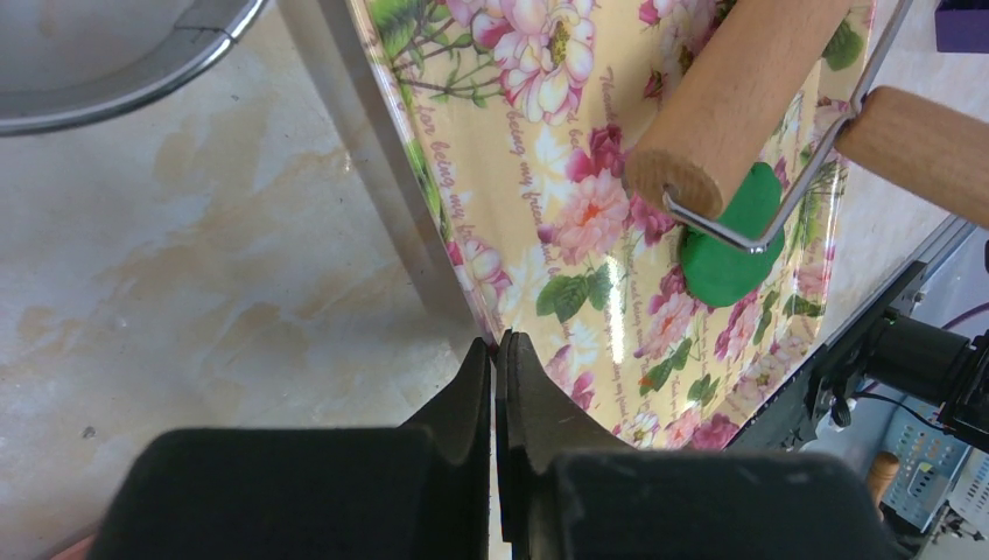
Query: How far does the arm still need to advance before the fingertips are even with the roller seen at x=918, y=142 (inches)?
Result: approx. 1.3 inches
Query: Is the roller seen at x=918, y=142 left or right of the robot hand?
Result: right
